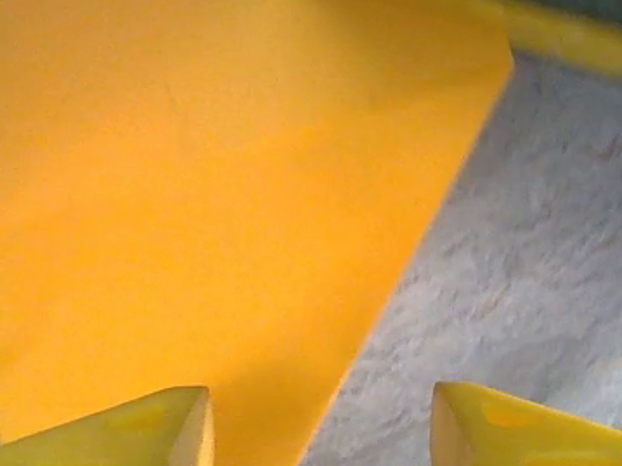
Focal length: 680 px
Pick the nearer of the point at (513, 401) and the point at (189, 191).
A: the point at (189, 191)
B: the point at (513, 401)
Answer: B
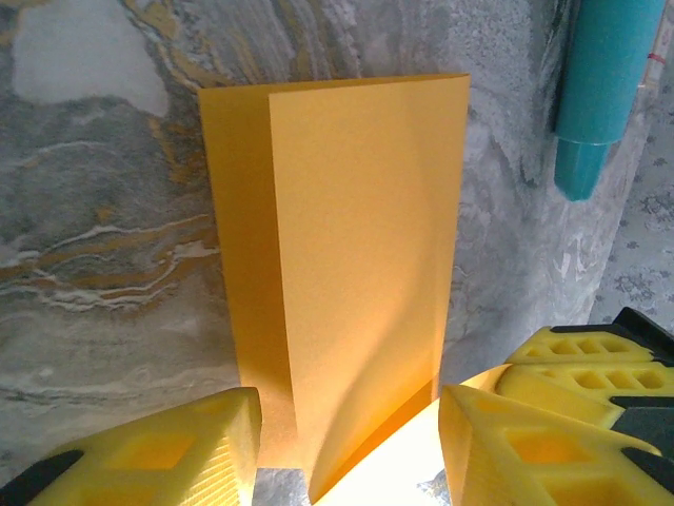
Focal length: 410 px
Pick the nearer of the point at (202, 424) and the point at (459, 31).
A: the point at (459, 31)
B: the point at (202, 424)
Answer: B
